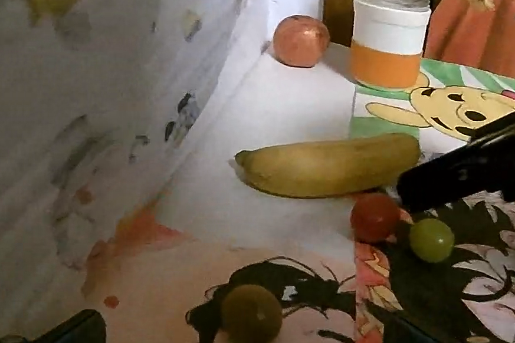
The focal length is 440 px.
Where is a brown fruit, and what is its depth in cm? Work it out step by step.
Location: (300, 37)
Opposite edges: (273, 34), (327, 48)
Span in pixels = √((327 − 273)² + (48 − 34)²) = 56 px
Real span ≈ 6.4 cm
Distance = focal length × real span / span in pixels = 440 × 6.4 / 56 = 50.3 cm
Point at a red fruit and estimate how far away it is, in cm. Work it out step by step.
Location: (376, 213)
Opposite edges: (376, 193), (376, 243)
Span in pixels = 243 − 193 = 50 px
Real span ≈ 3.0 cm
Distance = focal length × real span / span in pixels = 440 × 3.0 / 50 = 26.4 cm
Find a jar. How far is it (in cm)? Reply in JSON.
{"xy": [392, 16], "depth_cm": 39.5}
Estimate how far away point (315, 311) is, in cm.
21.4
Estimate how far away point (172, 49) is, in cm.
22.3
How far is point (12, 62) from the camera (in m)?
0.098
